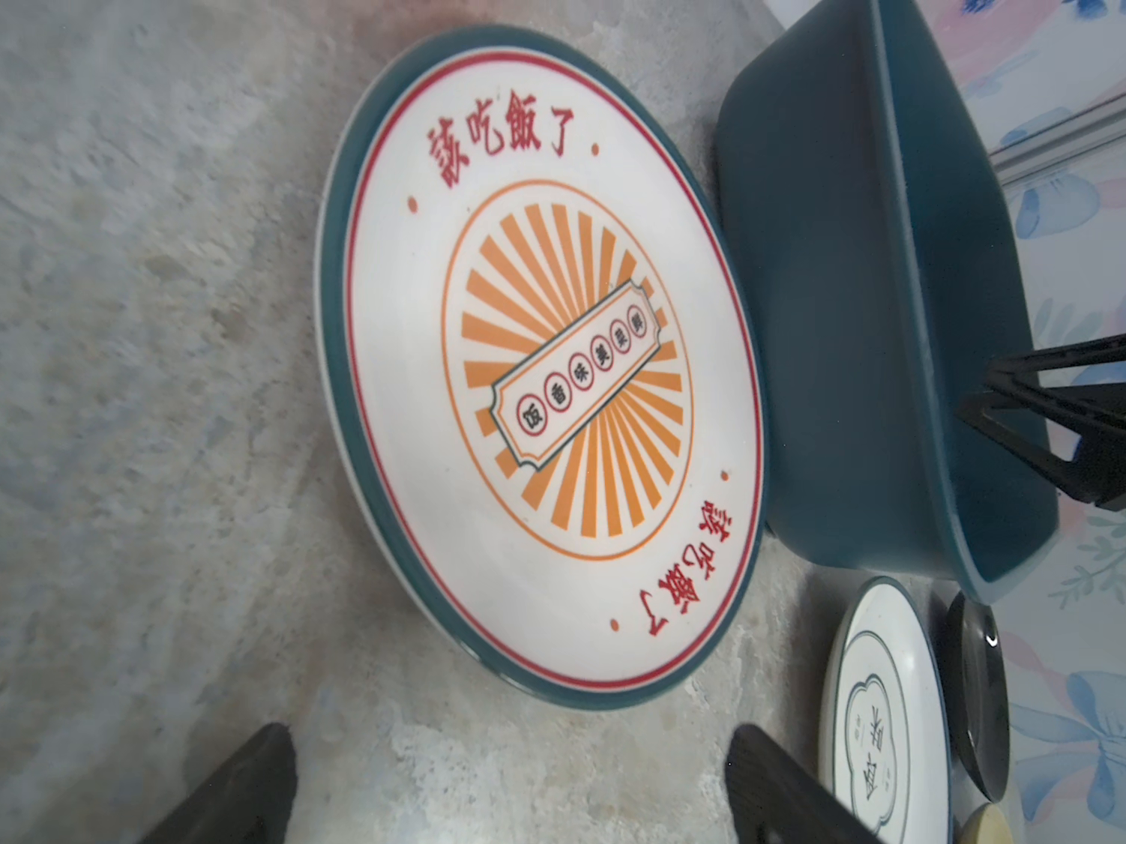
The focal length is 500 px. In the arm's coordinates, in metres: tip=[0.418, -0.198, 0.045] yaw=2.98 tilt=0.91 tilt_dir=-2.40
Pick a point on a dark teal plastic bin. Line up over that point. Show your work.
Dark teal plastic bin: pixel (864, 211)
Where the gripper would land: (434, 708)
Offset right in the image ≈ 0.135 m
Offset up in the image ≈ 0.148 m
Image right, in the arm's axes = (cos(yaw), sin(yaw)) = (cos(2.98), sin(2.98)) = (-0.987, 0.161)
Image up, in the arm's axes = (-sin(yaw), cos(yaw)) = (-0.161, -0.987)
Move = offset right × image right + offset up × image up = 0.135 × (-0.987, 0.161) + 0.148 × (-0.161, -0.987) = (-0.157, -0.124) m
Goal = tip + move = (0.418, -0.198) + (-0.157, -0.124) = (0.261, -0.322) m
Distance to move = √((-0.157)² + (-0.124)²) = 0.200 m
Lined up already (within 0.02 m)? 0.200 ≥ 0.02, so no
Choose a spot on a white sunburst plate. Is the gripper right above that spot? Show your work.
White sunburst plate: pixel (539, 363)
Where the gripper would land: (434, 708)
Offset right in the image ≈ 0.031 m
Offset up in the image ≈ 0.087 m
Image right, in the arm's axes = (cos(yaw), sin(yaw)) = (cos(2.98), sin(2.98)) = (-0.987, 0.161)
Image up, in the arm's axes = (-sin(yaw), cos(yaw)) = (-0.161, -0.987)
Move = offset right × image right + offset up × image up = 0.031 × (-0.987, 0.161) + 0.087 × (-0.161, -0.987) = (-0.045, -0.081) m
Goal = tip + move = (0.418, -0.198) + (-0.045, -0.081) = (0.373, -0.279) m
Distance to move = √((-0.045)² + (-0.081)²) = 0.093 m
Lined up (within 0.02 m)? 0.093 ≥ 0.02, so no
